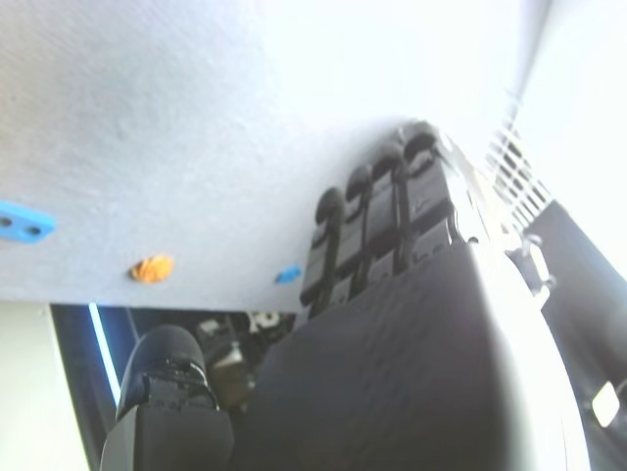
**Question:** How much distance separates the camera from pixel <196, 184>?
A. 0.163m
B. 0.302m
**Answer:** B.

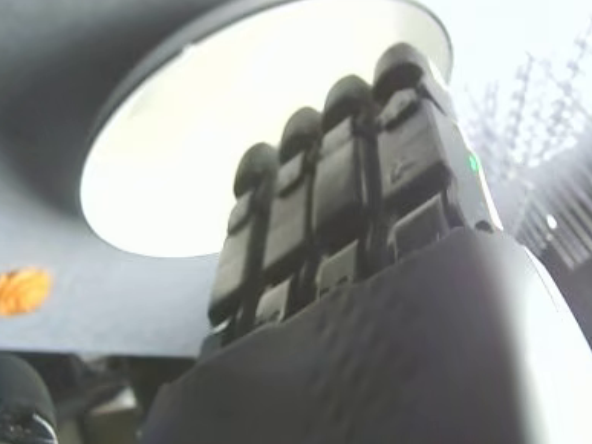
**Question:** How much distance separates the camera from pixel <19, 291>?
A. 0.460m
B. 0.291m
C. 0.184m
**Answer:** B.

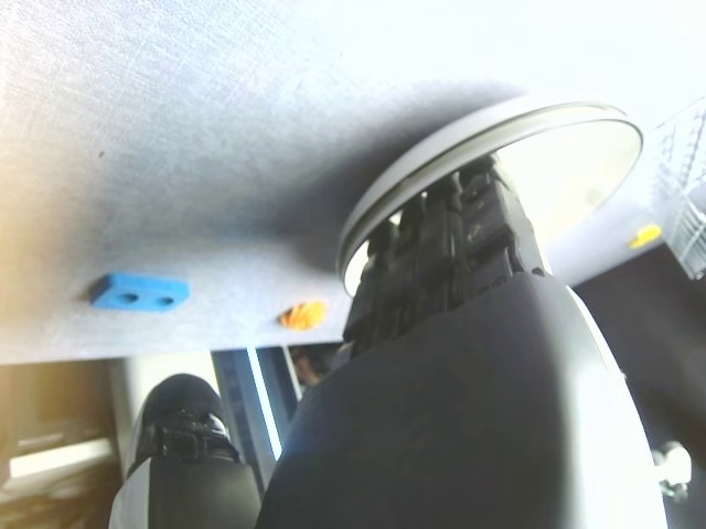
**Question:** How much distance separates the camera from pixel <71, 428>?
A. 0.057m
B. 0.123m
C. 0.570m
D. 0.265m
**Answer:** C.

